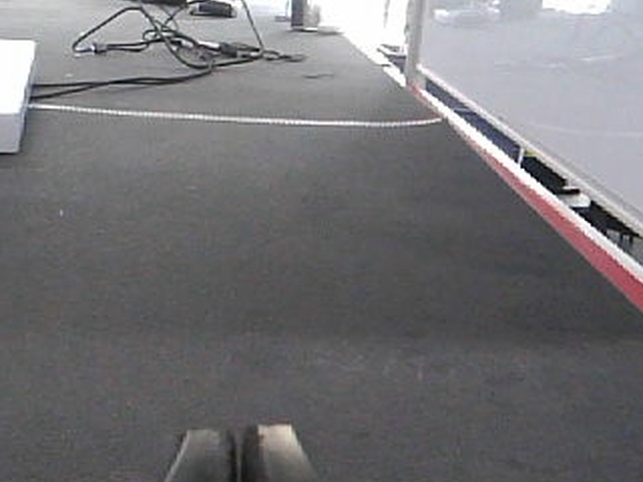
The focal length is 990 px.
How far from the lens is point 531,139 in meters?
1.203

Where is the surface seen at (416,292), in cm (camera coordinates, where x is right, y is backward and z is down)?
(7.2, -76.5, 3.9)

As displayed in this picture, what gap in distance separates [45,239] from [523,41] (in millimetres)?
692

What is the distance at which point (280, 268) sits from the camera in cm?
79.5

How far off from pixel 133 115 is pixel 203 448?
49.57 inches

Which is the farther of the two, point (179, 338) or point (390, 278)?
point (390, 278)

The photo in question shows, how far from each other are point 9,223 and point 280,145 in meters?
0.453

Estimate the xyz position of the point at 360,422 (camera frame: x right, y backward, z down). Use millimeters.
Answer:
(21, -557, 102)

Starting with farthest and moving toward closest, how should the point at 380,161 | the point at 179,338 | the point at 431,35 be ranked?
the point at 431,35 > the point at 380,161 > the point at 179,338

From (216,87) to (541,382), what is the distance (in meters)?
1.065

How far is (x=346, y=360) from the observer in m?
0.636

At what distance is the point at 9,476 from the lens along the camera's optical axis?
473 mm

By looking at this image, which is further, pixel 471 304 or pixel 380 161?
pixel 380 161

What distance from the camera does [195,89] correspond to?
5.181 ft

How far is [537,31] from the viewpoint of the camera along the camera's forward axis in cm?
120.0

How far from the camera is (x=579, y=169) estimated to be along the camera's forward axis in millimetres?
1044

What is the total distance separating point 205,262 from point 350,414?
263mm

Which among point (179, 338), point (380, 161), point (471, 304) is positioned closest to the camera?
point (179, 338)

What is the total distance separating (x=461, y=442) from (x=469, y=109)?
3.289 ft

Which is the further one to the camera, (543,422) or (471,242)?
(471,242)

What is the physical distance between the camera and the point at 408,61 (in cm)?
188.5

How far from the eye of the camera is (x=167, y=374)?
1.952ft

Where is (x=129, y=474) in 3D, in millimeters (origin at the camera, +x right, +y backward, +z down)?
(-95, -483, 116)
